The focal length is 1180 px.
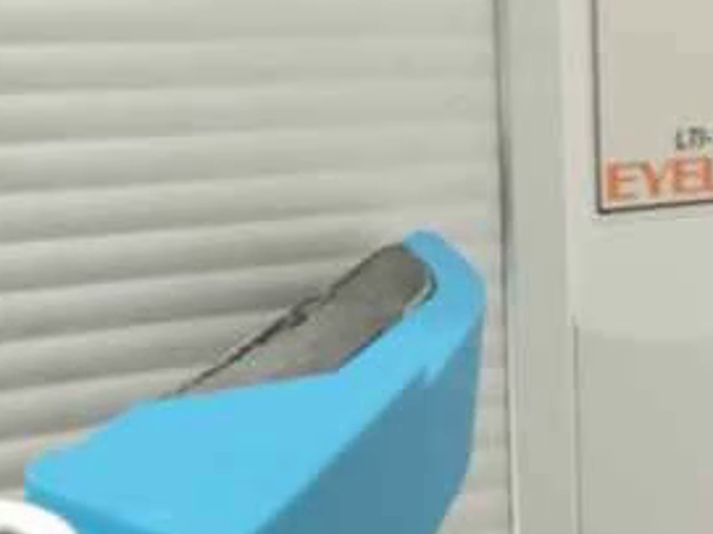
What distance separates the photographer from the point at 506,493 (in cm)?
20.0

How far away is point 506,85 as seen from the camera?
7.24 inches

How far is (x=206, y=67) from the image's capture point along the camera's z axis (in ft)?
0.538

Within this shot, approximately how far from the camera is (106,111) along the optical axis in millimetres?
160

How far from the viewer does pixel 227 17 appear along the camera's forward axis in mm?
164

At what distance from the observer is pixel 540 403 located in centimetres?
19.8

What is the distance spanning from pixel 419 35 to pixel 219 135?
0.115 ft

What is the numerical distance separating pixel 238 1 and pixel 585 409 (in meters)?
0.093

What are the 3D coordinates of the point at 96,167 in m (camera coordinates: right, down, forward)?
(-0.035, -0.014, 0.160)

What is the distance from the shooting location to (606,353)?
0.206 metres

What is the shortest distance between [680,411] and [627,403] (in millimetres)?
11

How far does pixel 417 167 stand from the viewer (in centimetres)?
18.0

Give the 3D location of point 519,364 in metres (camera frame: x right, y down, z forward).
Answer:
(0.026, 0.016, 0.195)

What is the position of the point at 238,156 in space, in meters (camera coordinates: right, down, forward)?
(-0.017, -0.016, 0.168)

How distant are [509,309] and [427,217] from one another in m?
0.023

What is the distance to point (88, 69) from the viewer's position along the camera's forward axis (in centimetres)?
15.8

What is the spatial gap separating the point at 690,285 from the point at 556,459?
4.0cm
